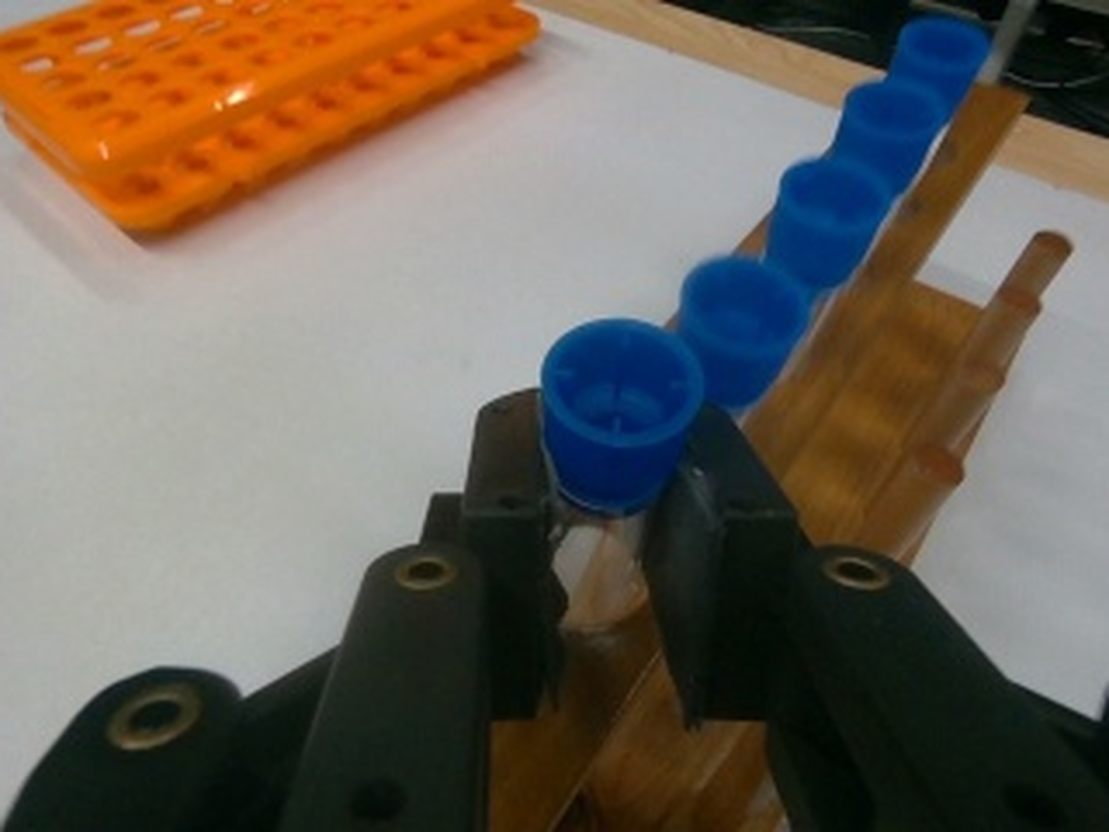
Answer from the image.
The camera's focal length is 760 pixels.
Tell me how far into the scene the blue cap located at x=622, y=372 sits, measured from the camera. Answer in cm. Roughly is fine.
8 centimeters
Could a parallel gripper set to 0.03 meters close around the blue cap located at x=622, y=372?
yep
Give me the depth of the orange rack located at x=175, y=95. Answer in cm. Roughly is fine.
30 centimeters
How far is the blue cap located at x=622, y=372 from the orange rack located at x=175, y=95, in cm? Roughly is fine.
29 centimeters
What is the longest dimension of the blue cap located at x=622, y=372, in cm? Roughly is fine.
2 centimeters
